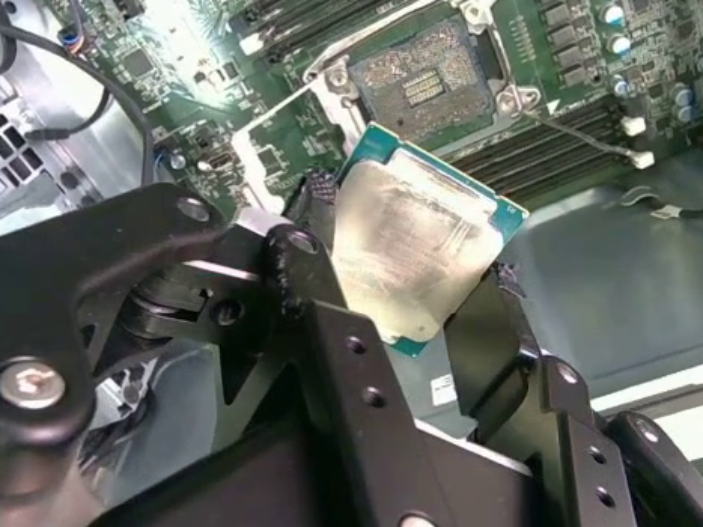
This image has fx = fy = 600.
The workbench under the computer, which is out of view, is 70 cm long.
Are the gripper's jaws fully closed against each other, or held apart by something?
Held apart, gripping a chip
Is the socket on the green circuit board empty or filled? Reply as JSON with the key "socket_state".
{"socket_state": "empty"}
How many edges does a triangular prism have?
Nine edges
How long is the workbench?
70 cm
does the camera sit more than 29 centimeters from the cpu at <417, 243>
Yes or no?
No.
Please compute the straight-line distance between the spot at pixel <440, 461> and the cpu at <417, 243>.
6.9 centimeters.
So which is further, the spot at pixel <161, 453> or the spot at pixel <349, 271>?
The spot at pixel <161, 453>.
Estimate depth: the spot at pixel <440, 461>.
8.4 centimeters.
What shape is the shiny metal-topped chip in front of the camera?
It is roughly square, with flat sides and a thin green border.
